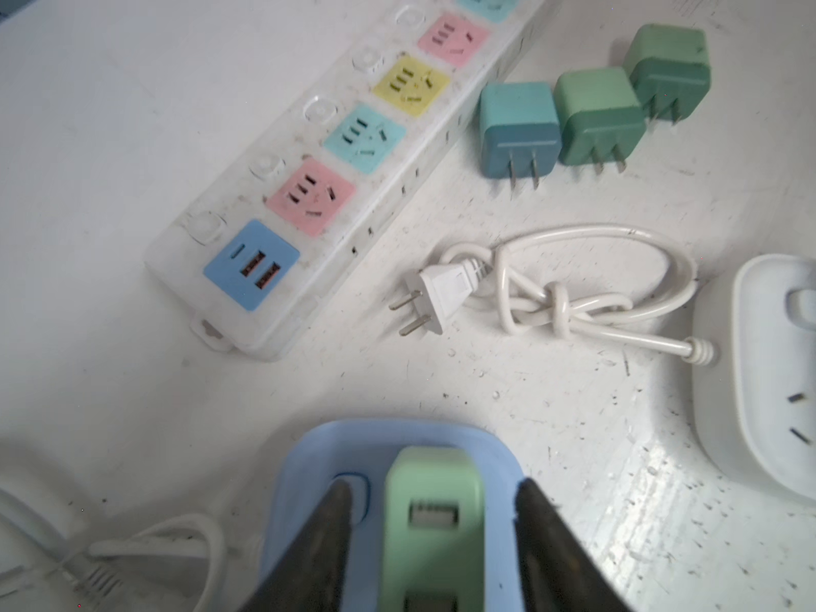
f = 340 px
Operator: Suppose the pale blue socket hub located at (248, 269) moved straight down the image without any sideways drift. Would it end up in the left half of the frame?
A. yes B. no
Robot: A. yes
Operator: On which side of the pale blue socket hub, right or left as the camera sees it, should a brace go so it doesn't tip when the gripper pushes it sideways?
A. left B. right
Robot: A. left
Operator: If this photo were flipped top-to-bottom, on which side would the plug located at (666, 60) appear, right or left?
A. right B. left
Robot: A. right
